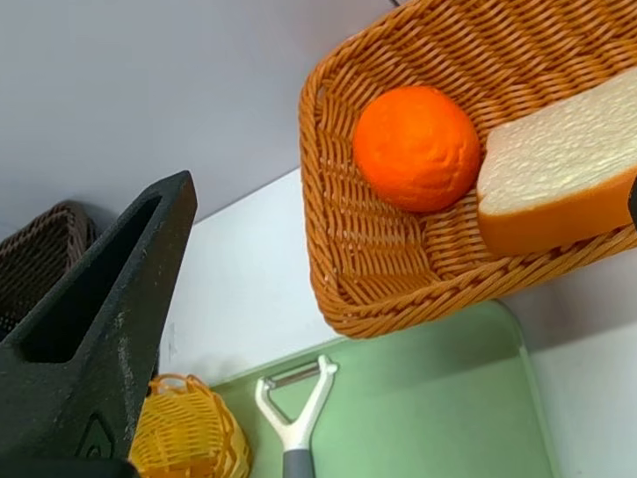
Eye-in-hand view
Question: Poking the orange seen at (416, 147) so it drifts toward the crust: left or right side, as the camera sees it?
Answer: left

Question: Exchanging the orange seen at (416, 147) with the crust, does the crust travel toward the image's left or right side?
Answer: left

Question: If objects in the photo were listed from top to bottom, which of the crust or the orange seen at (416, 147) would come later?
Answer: the crust

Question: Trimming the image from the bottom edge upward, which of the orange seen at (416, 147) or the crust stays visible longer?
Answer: the orange

